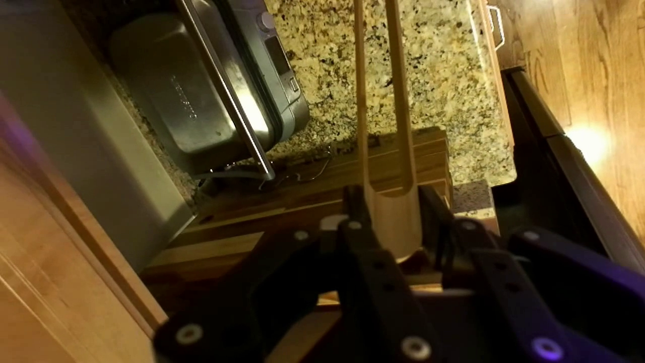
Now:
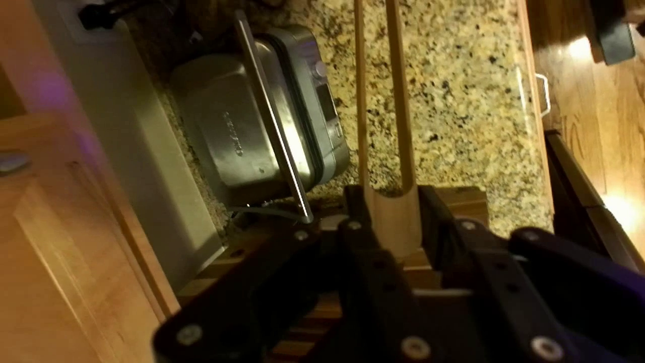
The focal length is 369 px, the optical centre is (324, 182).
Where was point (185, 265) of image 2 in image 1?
[156, 238]
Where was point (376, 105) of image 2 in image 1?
[330, 53]
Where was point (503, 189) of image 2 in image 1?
[462, 126]
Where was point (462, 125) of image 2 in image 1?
[417, 65]
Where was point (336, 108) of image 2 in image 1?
[290, 61]
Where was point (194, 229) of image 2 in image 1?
[161, 202]
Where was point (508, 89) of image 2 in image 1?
[459, 23]
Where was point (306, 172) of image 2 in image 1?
[264, 131]
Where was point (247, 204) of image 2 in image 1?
[210, 170]
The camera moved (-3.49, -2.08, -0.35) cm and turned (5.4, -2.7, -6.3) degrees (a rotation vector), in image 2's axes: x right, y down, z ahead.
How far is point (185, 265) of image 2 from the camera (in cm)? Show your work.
Same point in image 1: (156, 238)
Lens distortion: small
Without the rotation = (156, 238) rotated by (-5.4, 2.7, 6.3) degrees = (167, 255)
Parallax in x = 167 − 185 = -18 px
Pixels from centre = 167 − 324 = -157 px
Depth = (focal length × move right − pixels from centre × move ahead) / parallax = (369 × (-3.49) − (-157) × (-0.35)) / (-18) = (-1287.81 − 54.95) / (-18) = -1342.76 / (-18) = 74.6 cm
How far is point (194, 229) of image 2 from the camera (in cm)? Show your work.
Same point in image 1: (161, 202)
Lens distortion: small
Without the rotation = (161, 202) rotated by (-5.4, 2.7, 6.3) degrees = (177, 219)
Parallax in x = 177 − 194 = -17 px
Pixels from centre = 177 − 324 = -147 px
Depth = (focal length × move right − pixels from centre × move ahead) / parallax = (369 × (-3.49) − (-147) × (-0.35)) / (-17) = (-1287.81 − 51.45) / (-17) = -1339.26 / (-17) = 78.8 cm
